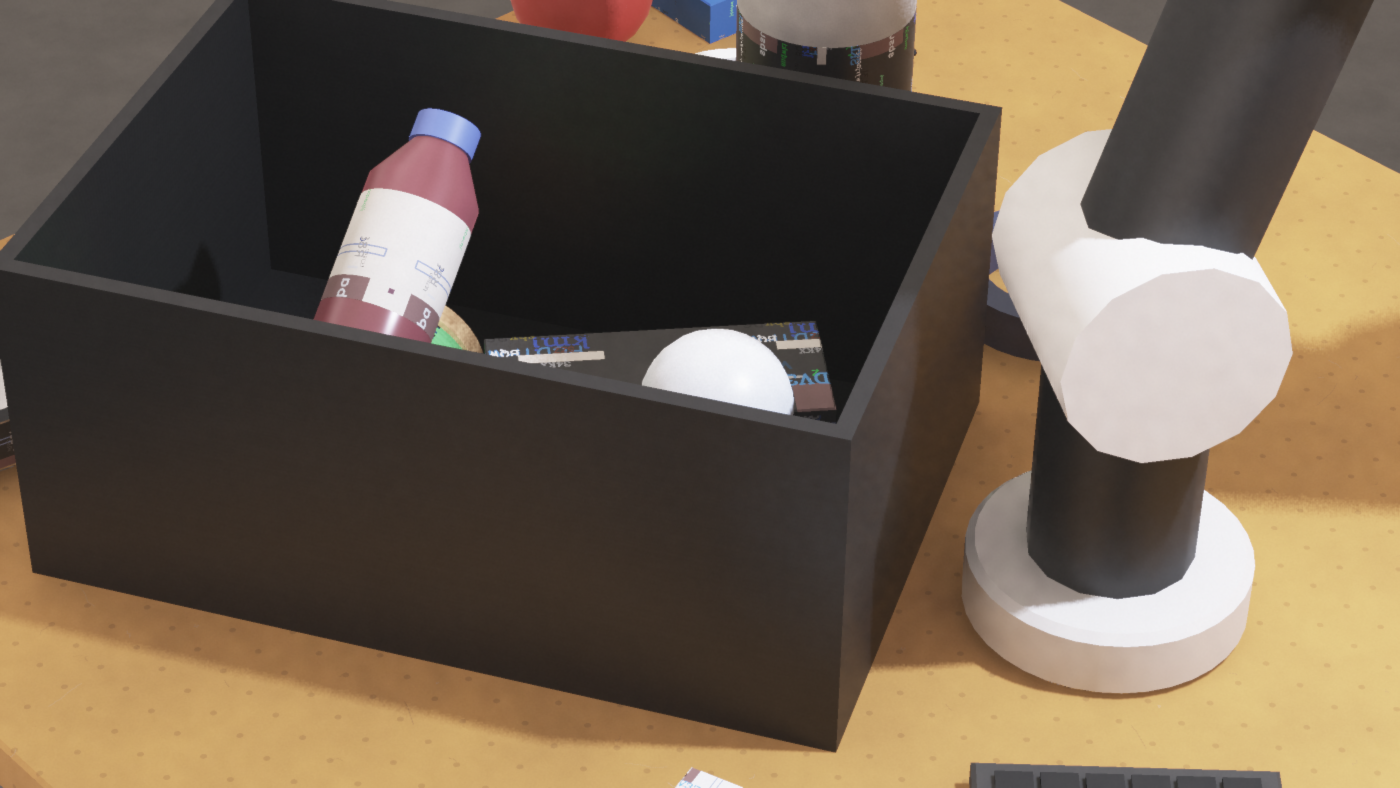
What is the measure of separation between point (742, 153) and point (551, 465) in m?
0.252

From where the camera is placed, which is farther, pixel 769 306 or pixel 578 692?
pixel 769 306

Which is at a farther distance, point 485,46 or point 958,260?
point 485,46

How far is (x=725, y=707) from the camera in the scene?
139.1 cm

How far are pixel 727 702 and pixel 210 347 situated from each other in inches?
10.50

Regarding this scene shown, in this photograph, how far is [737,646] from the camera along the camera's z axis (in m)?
1.368

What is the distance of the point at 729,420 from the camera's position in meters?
1.297

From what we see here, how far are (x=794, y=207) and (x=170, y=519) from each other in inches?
13.10

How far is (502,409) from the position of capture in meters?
1.330

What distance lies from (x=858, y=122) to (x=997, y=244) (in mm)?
138

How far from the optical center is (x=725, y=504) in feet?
4.342

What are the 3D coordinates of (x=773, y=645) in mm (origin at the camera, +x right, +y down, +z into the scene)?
(31, 106, 1361)

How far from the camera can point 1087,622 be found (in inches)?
55.21

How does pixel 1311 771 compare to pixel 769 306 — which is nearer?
pixel 1311 771

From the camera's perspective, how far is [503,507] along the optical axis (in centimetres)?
136.2

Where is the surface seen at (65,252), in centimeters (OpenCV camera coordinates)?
(-27.9, -6.2, 142.5)

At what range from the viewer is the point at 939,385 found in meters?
1.462
